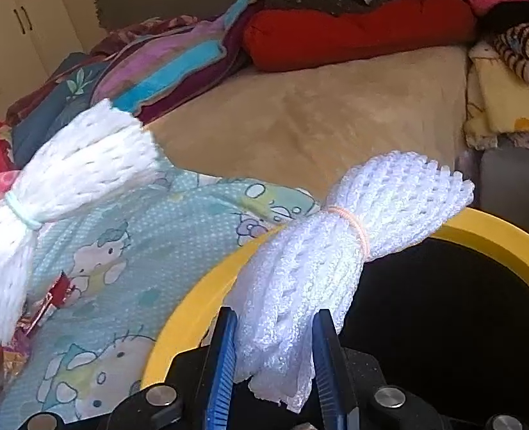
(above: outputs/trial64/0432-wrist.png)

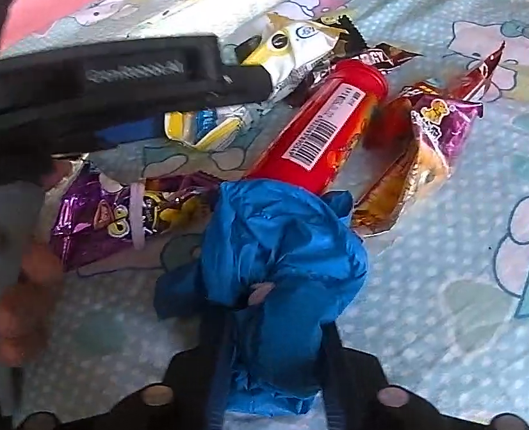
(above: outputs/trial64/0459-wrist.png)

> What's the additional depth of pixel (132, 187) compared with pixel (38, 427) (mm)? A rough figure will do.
89 mm.
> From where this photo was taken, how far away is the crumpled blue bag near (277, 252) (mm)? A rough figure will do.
117 mm.
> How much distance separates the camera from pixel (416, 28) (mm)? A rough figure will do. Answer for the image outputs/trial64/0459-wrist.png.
249 mm.
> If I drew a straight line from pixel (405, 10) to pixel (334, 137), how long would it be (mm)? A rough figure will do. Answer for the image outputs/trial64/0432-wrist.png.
416 mm.
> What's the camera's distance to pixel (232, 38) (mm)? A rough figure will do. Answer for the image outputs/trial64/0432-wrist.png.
874 mm.
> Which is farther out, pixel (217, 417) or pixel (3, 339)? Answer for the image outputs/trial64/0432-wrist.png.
Pixel (3, 339).
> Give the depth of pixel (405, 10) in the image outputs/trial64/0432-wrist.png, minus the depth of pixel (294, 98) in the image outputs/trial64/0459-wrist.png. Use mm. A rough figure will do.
472 mm.
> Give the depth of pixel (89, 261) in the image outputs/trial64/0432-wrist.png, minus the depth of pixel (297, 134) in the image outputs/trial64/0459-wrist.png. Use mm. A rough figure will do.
257 mm.
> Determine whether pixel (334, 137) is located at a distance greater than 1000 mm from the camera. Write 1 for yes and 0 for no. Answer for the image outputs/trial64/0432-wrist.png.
0
